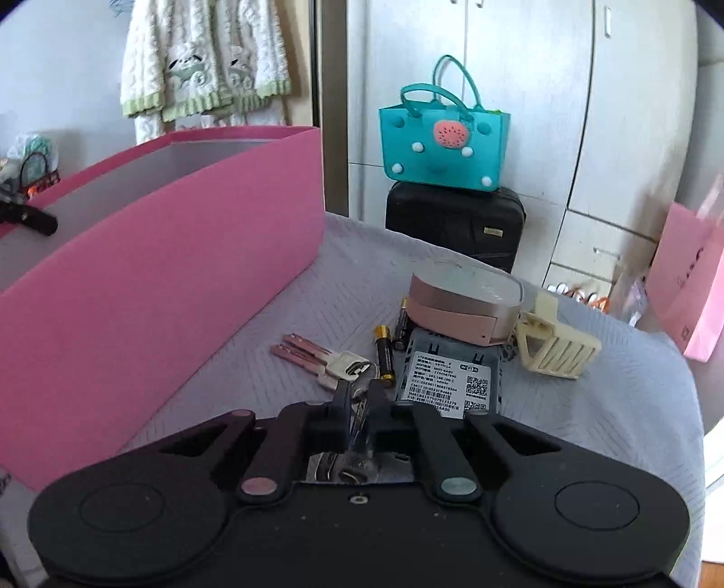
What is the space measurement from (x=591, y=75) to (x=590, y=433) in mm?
949

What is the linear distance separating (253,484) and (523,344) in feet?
0.56

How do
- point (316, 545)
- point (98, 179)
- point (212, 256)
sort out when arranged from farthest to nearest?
1. point (98, 179)
2. point (212, 256)
3. point (316, 545)

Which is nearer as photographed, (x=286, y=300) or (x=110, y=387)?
(x=110, y=387)

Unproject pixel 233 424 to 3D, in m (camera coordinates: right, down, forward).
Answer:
(-0.033, 0.030, 0.082)

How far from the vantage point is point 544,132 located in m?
0.73

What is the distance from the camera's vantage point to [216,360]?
19.6 centimetres

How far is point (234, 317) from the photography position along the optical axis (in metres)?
0.21

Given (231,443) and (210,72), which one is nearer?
(231,443)

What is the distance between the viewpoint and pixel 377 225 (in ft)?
3.75

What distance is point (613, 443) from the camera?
0.14m

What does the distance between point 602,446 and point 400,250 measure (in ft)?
0.71

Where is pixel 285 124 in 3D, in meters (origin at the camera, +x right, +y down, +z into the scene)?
(-0.282, -0.726, 1.141)

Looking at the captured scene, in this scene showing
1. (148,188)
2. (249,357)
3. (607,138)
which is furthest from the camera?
(607,138)

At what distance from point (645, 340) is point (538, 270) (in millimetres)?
868

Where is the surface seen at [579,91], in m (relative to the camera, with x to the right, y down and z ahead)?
(0.593, -0.593, 0.612)

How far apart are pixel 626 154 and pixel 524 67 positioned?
376 millimetres

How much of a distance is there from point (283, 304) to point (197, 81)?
94.0cm

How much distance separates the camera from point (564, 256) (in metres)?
0.92

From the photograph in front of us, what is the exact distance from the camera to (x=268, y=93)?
0.92 m

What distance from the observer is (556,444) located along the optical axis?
66 mm

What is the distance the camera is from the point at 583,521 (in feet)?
0.13

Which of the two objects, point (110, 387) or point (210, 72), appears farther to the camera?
point (210, 72)
